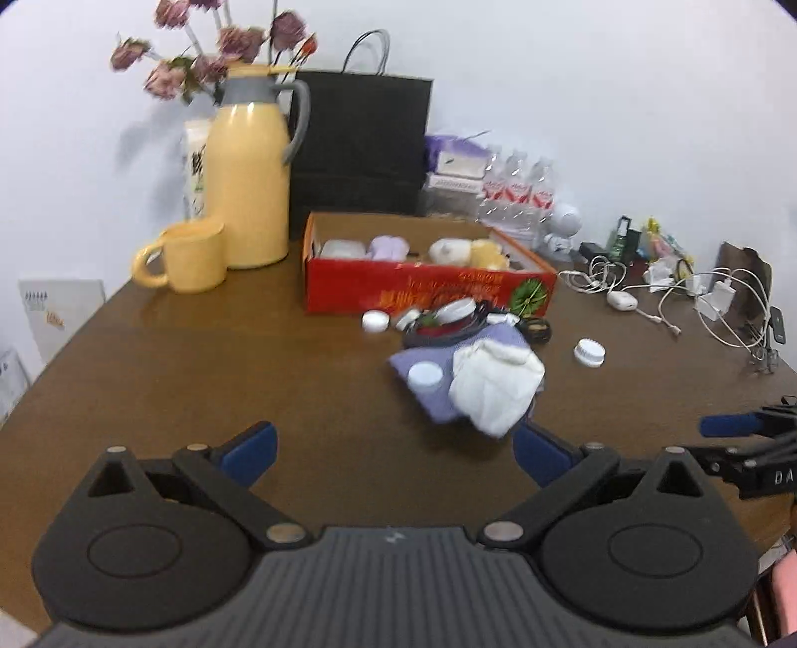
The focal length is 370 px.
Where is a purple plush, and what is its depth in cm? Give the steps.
Location: (389, 247)
Edge pixels: (368, 247), (409, 249)
Apparent size = sqrt((409 - 368)^2 + (249 - 247)^2) = 41 px
True size: about 6.1 cm
Distance from the camera = focal length * true size / apparent size = 370 * 6.1 / 41 = 55.0 cm
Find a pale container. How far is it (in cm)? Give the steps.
Location: (341, 248)
Edge pixels: (321, 248), (366, 250)
Apparent size = sqrt((366 - 321)^2 + (250 - 248)^2) = 45 px
True size: about 6.6 cm
Distance from the camera = focal length * true size / apparent size = 370 * 6.6 / 45 = 54.3 cm
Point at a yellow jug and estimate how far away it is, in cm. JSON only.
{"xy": [249, 190], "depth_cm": 46.8}
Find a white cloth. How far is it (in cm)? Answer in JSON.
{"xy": [493, 382], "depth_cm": 30.8}
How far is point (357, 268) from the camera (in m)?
0.412
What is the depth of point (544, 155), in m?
0.723
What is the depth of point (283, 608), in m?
0.041
